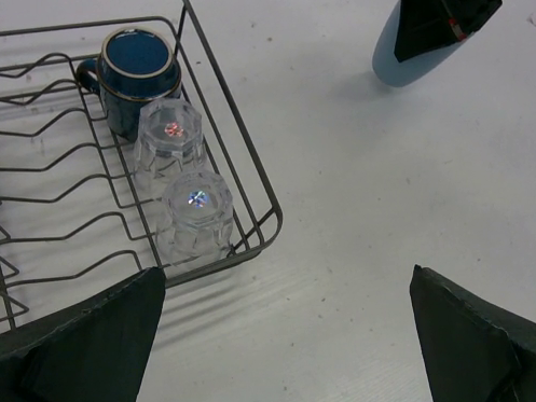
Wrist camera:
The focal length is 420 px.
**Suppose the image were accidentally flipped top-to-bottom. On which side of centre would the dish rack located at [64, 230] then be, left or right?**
left

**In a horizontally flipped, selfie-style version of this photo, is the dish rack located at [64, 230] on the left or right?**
right

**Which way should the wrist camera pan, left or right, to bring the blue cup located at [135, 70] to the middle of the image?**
left

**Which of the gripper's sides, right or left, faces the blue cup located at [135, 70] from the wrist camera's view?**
left

